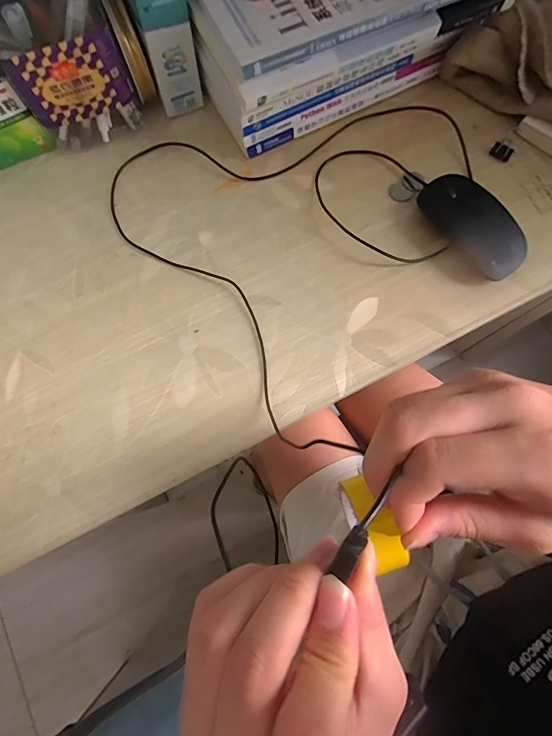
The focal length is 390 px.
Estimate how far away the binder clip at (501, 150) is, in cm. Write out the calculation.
Edges: (491, 147), (510, 157)
True size ≈ 2.2 cm
Size in pixels = sqrt((510 - 491)^2 + (157 - 147)^2) = 21 px
Distance from the camera = focal length * true size / size in pixels = 390 * 2.2 / 21 = 40.9 cm
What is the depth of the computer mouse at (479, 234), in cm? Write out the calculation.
Edges: (432, 180), (519, 267)
True size ≈ 11.5 cm
Size in pixels = sqrt((519 - 432)^2 + (267 - 180)^2) = 123 px
Distance from the camera = focal length * true size / size in pixels = 390 * 11.5 / 123 = 36.5 cm
